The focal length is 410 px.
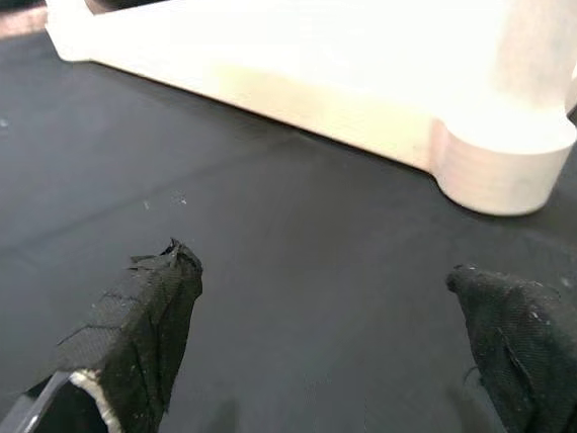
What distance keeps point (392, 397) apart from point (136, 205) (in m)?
0.166

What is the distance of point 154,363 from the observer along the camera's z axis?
0.246ft

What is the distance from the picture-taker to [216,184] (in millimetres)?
240

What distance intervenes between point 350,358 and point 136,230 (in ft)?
0.424

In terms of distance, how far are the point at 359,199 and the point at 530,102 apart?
0.089 metres

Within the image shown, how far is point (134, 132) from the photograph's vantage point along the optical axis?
1.000 feet

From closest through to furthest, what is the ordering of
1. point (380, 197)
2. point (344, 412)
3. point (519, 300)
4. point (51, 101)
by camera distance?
point (519, 300), point (344, 412), point (380, 197), point (51, 101)

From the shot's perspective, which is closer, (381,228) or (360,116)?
(381,228)

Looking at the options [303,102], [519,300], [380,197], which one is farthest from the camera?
[303,102]

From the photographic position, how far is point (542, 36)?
16.3cm

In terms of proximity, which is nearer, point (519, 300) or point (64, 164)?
point (519, 300)

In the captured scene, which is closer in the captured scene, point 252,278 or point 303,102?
point 252,278

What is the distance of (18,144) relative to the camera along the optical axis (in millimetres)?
302

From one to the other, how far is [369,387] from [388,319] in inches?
1.14

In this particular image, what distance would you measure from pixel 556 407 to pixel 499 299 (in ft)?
0.074

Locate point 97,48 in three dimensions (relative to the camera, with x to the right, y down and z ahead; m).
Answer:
(-0.196, -0.173, 0.432)

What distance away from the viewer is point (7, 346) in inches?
6.36

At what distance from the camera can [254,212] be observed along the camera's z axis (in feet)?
0.707

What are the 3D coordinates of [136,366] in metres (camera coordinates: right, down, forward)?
(-0.025, 0.025, 0.068)

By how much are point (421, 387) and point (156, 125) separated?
0.851 ft

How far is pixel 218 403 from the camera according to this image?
0.135 meters

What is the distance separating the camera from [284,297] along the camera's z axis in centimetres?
16.8

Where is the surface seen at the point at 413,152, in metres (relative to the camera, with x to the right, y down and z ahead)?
(0.071, -0.036, 0.231)
